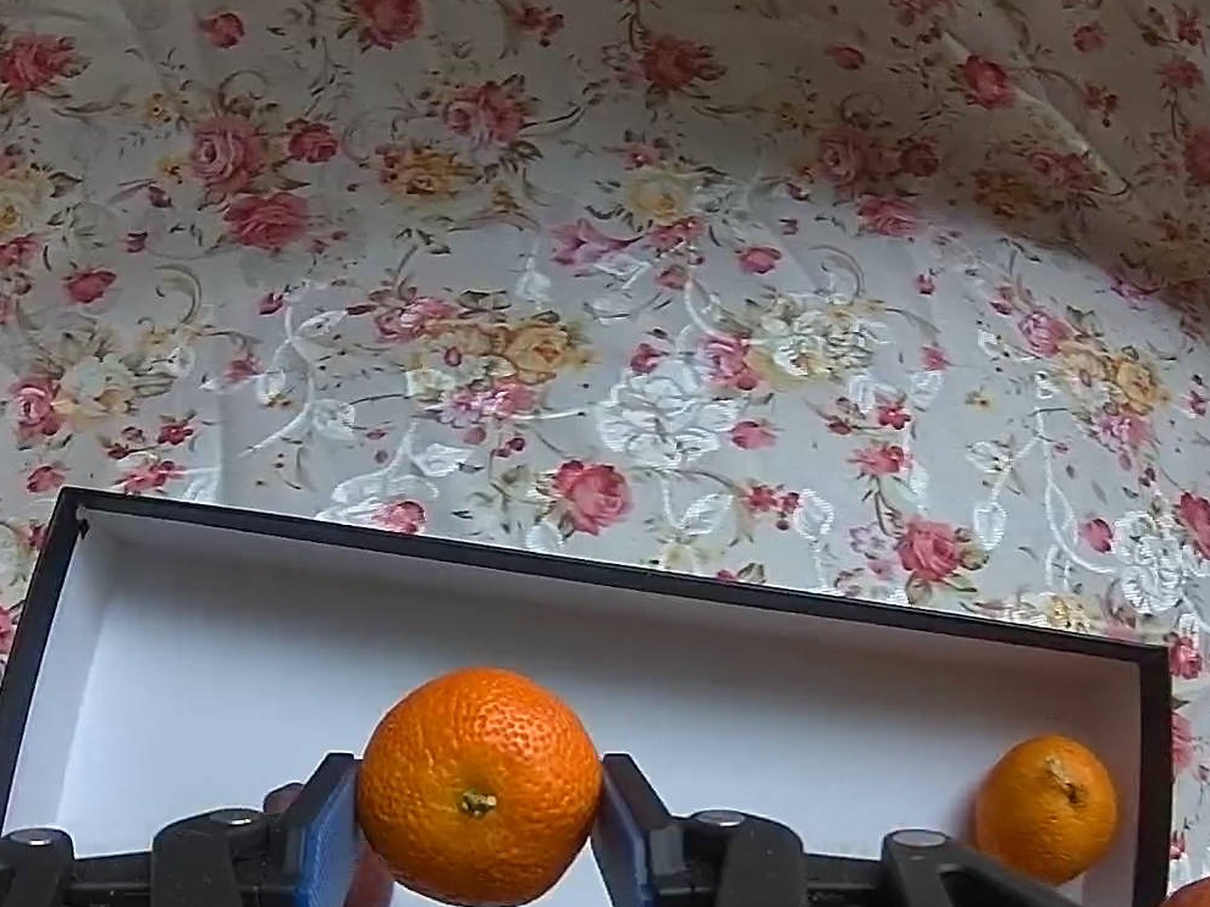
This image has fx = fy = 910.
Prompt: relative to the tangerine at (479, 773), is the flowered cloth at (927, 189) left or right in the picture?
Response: right

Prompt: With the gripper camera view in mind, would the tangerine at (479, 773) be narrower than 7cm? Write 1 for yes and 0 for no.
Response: 1

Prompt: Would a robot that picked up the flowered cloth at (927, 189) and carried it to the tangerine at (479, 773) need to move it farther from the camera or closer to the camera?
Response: closer

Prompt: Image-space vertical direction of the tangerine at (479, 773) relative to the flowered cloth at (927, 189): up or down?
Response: down

